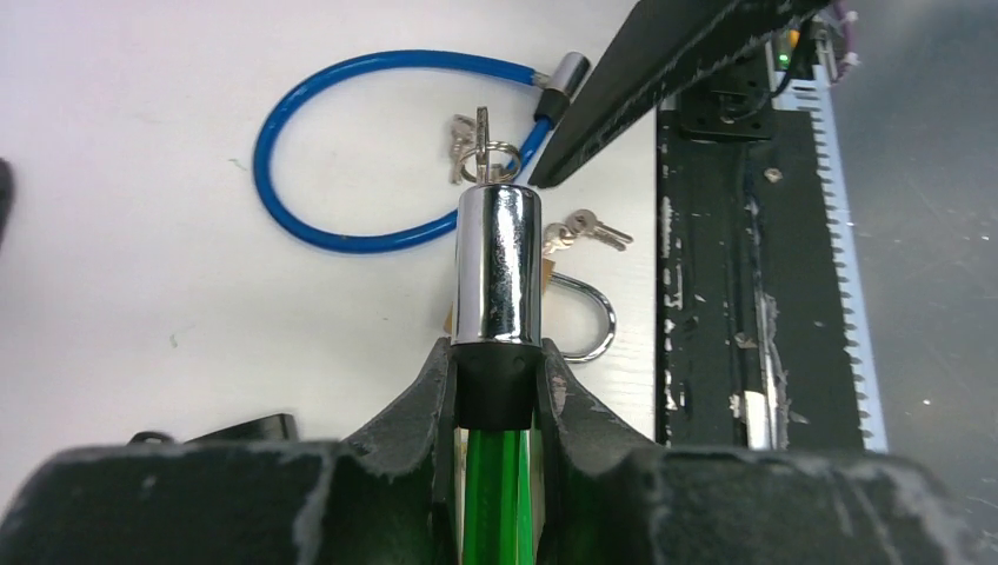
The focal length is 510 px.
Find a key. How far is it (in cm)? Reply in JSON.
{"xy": [584, 223], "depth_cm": 35.1}
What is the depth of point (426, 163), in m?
0.374
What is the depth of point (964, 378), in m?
0.306
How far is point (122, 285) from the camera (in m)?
0.341
